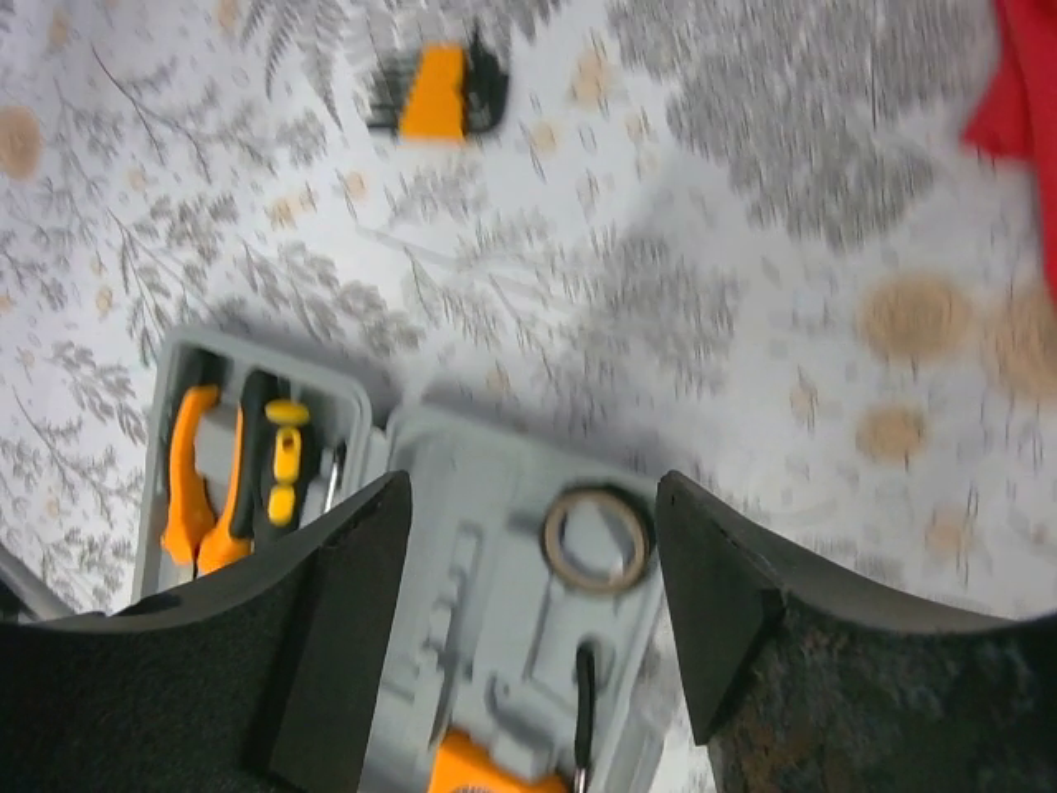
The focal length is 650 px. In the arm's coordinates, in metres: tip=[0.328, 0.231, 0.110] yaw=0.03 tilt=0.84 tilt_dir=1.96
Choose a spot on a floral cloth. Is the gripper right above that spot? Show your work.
Floral cloth: at (724, 260)
Spot straight below the gripper: (637, 426)
Offset right in the picture ≈ 0.031 m
Offset up in the picture ≈ 0.061 m
Picture right, in the arm's axes = (cos(yaw), sin(yaw)) = (cos(0.03), sin(0.03)) = (1.000, 0.030)
Picture up, in the arm's axes = (-sin(yaw), cos(yaw)) = (-0.030, 1.000)
Move = offset right × picture right + offset up × picture up = 0.031 × (1.000, 0.030) + 0.061 × (-0.030, 1.000) = (0.029, 0.062) m
Goal = tip + move = (0.328, 0.231) + (0.029, 0.062) = (0.357, 0.293) m
Distance to move = √(0.029² + 0.062²) = 0.068 m
Lined up (within 0.02 m)? 0.068 ≥ 0.02, so no
